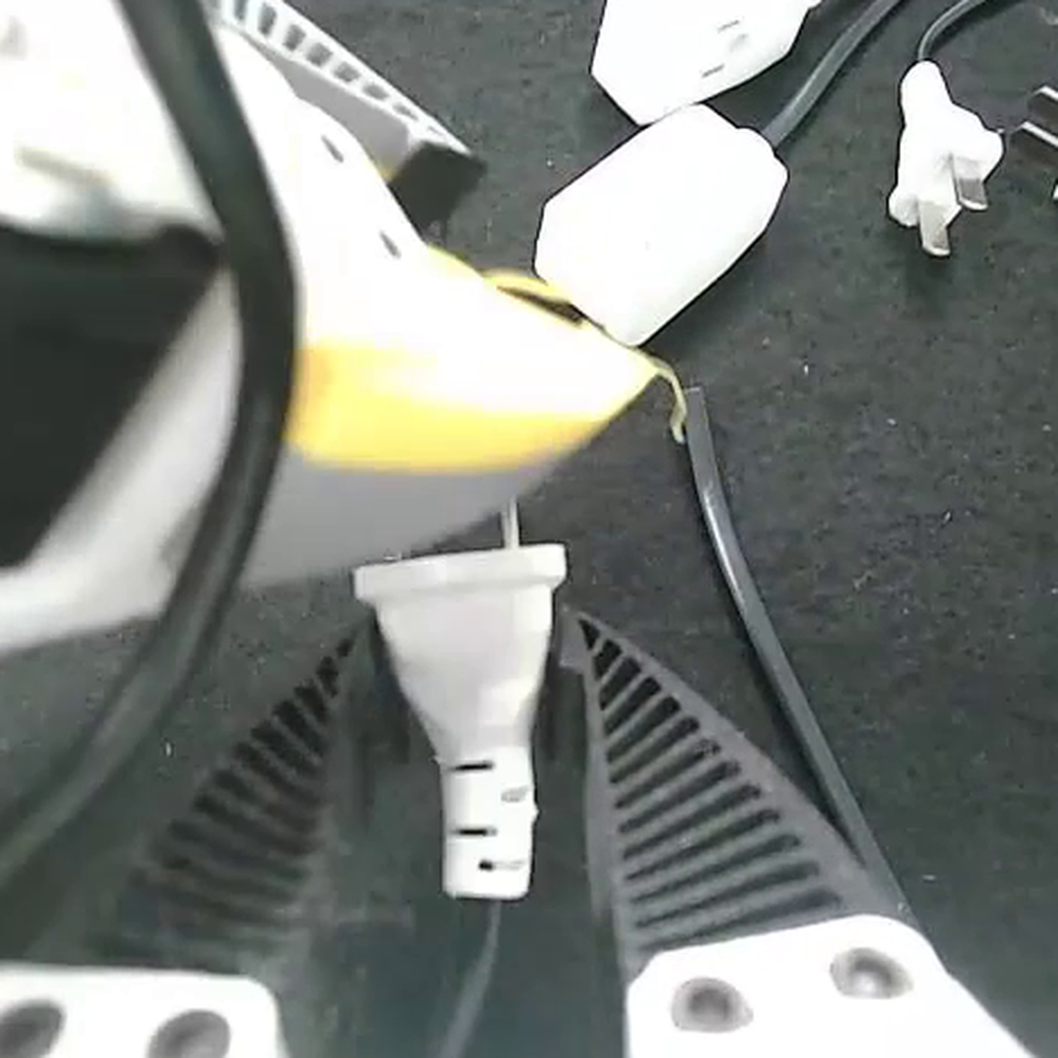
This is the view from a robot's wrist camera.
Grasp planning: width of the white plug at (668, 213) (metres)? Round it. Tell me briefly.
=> The physical width of the white plug at (668, 213) comes out to 0.03 m.
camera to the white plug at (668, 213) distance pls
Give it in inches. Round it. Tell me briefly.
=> From the lens, the white plug at (668, 213) is about 8 in away.
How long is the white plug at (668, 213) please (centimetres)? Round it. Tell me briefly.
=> At full length, the white plug at (668, 213) measures close to 5 cm.
